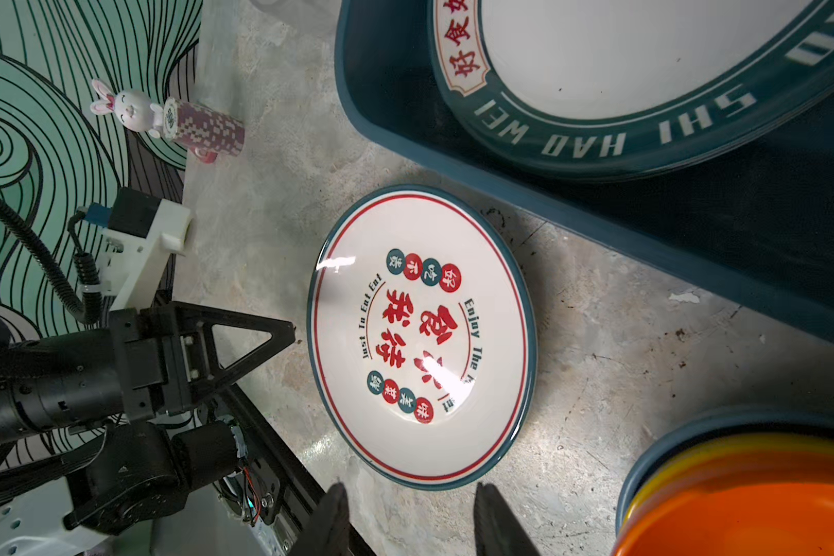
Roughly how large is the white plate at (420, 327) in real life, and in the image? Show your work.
Real size: about 19.2 cm
Opposite edges: (421, 187), (421, 488)
Apparent size = 488 - 187 = 301 px
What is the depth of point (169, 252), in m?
0.255
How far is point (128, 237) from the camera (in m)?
0.236
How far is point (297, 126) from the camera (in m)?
0.336
